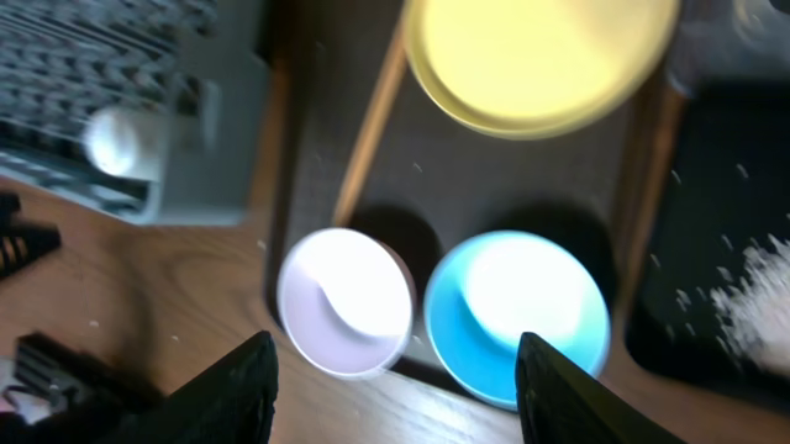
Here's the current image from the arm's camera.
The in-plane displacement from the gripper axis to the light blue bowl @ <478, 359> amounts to 2.6 inches right and 6.2 inches down.
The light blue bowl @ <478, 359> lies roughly 9.4 inches from the fingertips.
